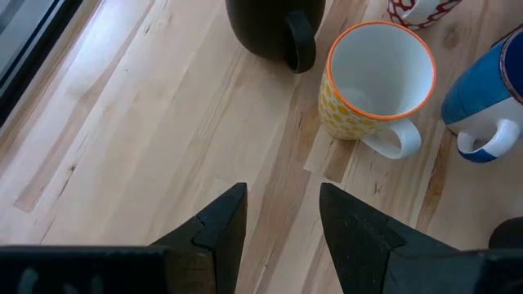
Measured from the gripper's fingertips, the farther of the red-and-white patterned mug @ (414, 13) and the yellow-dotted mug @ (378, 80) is the red-and-white patterned mug.
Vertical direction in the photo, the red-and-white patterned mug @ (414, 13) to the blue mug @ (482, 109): down.
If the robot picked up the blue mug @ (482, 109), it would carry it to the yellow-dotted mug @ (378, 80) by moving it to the left in the frame.
